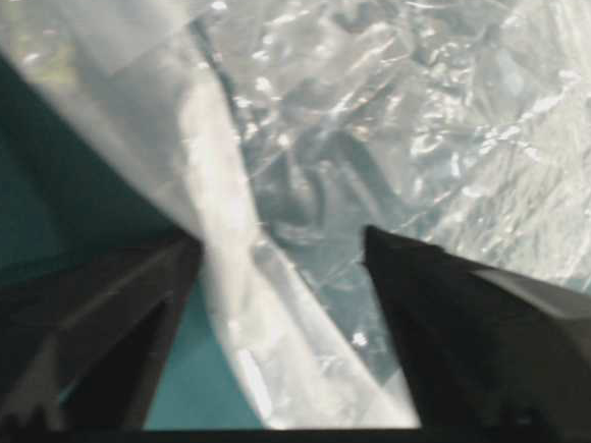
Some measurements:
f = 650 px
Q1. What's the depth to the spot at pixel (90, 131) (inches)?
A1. I'd estimate 5.1 inches.

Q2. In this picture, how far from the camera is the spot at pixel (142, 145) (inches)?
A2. I'd say 5.3 inches.

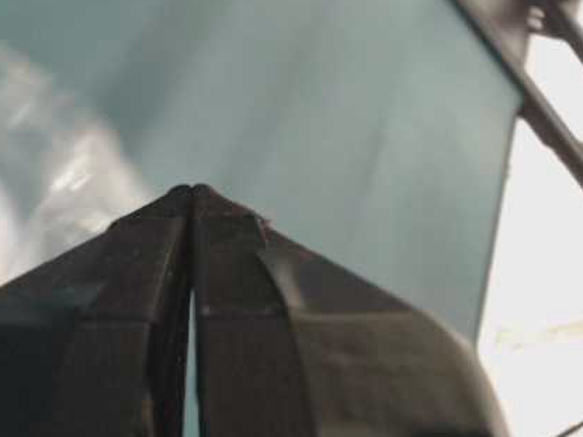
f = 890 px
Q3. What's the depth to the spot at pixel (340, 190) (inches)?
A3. I'd estimate 20.8 inches.

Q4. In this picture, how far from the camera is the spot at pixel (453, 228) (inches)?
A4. I'd say 24.2 inches.

